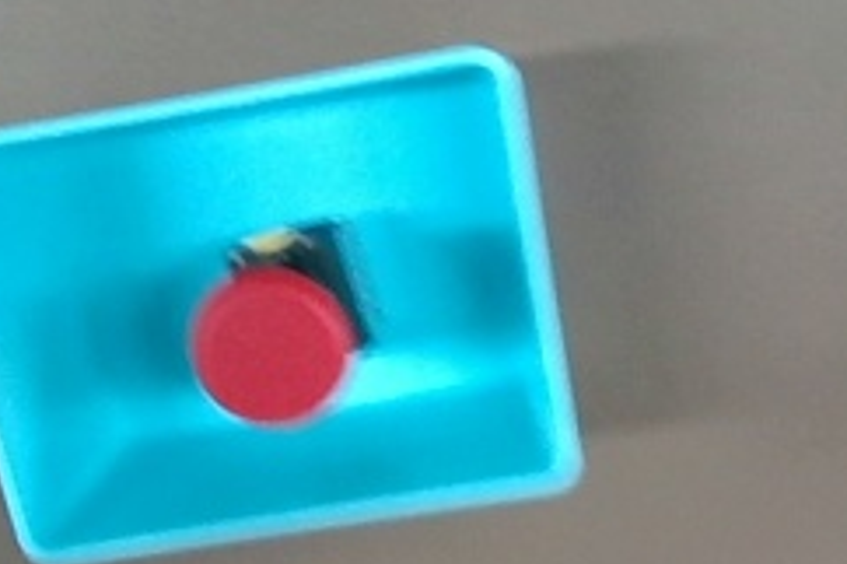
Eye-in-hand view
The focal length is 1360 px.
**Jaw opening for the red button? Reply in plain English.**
I'd say 0.036 m.

